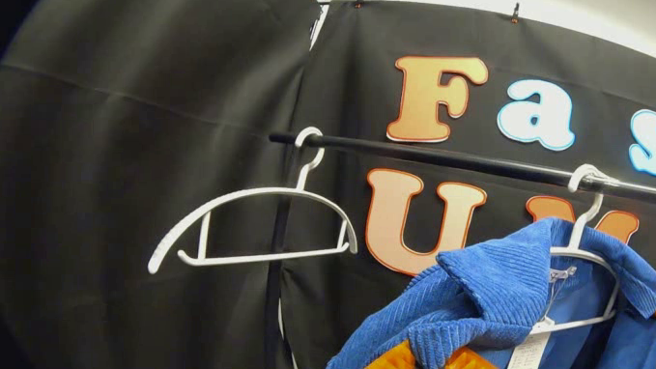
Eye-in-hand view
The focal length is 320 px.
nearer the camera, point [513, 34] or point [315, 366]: Point [513, 34]
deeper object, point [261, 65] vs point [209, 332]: Point [261, 65]
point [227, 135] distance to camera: 72.9 cm
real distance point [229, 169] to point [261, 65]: 33.0 cm
